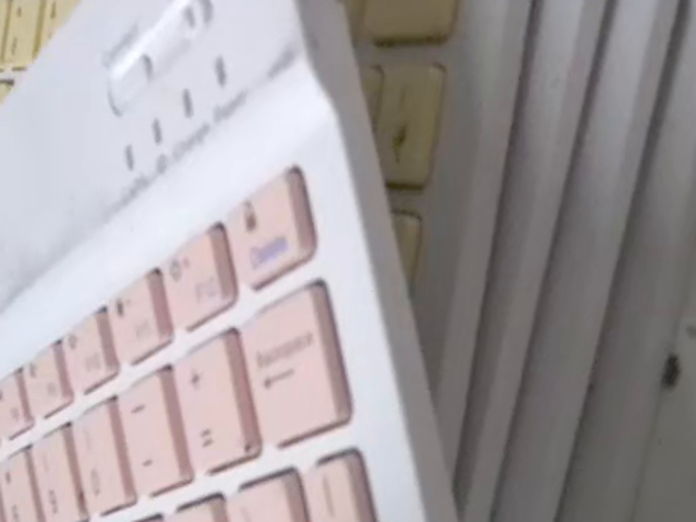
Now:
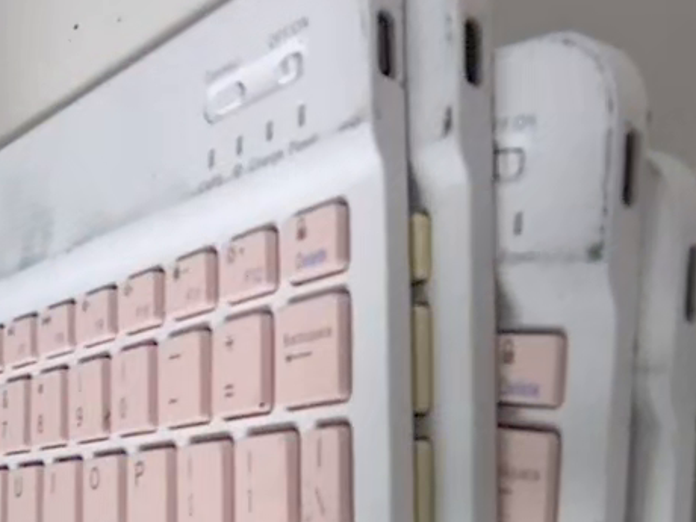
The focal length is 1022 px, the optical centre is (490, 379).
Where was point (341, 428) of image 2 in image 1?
moved
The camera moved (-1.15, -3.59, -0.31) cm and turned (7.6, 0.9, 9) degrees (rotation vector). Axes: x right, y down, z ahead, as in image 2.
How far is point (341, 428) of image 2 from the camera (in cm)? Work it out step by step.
Match in image 1: it moved, so can't triangulate
Estimated depth ≈ 13.0 cm
